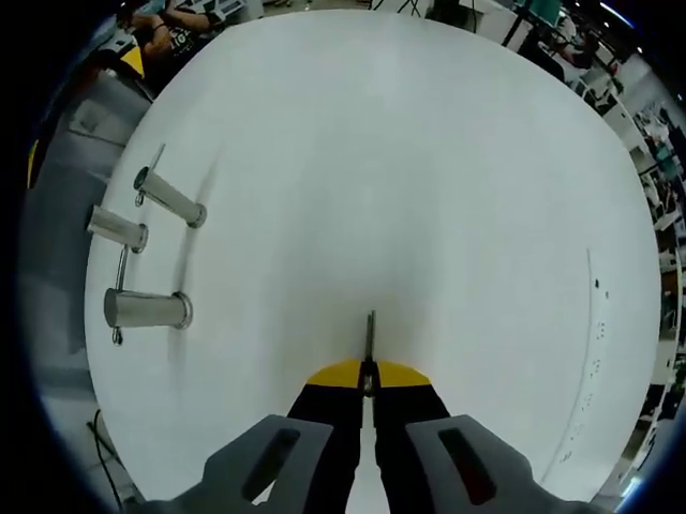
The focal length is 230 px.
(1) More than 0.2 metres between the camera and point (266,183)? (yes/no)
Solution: no
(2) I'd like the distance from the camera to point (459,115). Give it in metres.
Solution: Depth: 0.162 metres.
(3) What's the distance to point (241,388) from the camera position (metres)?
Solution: Looks like 0.115 metres.
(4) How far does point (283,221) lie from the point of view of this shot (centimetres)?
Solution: Approximately 13.6 centimetres.
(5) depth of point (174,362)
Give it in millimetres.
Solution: Roughly 113 millimetres from the viewpoint.
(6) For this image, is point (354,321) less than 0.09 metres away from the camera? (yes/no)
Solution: no
